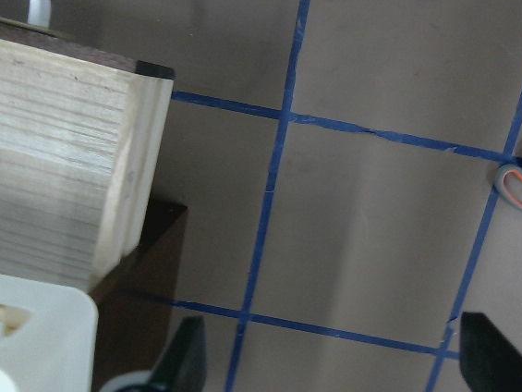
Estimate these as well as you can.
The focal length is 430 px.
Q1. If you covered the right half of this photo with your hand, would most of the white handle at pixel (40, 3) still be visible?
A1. yes

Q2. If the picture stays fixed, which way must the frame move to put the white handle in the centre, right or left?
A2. left

